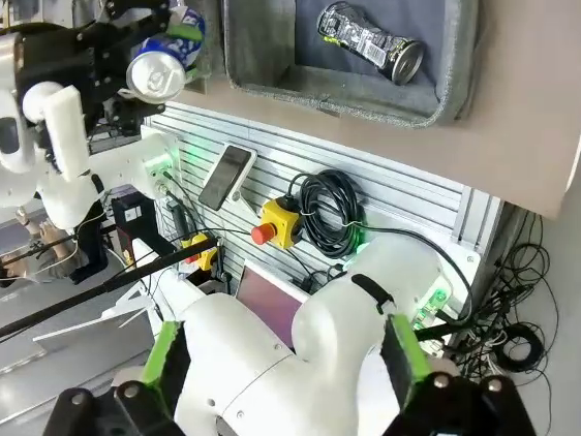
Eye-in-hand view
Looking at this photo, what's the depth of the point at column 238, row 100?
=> 0.581 m
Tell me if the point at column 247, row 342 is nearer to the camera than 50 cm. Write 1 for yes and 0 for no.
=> 1
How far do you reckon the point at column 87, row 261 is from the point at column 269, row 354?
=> 2.923 m
